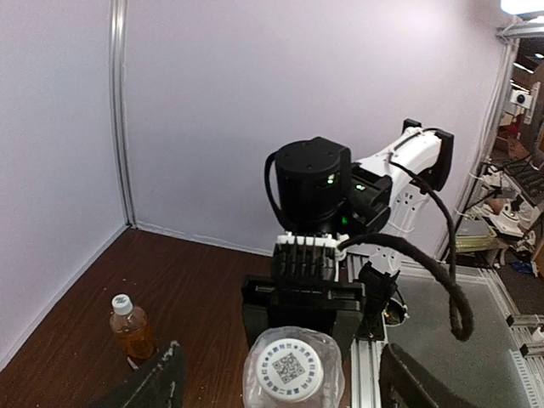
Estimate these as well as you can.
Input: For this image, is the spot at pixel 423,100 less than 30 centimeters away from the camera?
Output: no
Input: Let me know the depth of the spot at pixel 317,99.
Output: The spot at pixel 317,99 sits about 64.3 centimeters away.
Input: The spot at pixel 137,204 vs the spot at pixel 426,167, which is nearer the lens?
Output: The spot at pixel 426,167.
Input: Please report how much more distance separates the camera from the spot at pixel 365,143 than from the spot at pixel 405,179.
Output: The spot at pixel 365,143 is farther by 30.7 centimeters.
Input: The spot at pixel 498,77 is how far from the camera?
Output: About 51.7 centimeters from the camera.
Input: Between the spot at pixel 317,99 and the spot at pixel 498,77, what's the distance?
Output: 48.0 centimeters or so.
